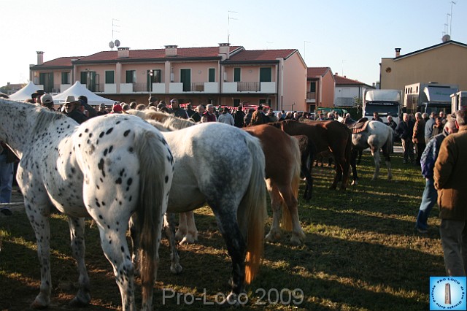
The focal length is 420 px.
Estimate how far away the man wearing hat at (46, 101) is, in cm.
737.5
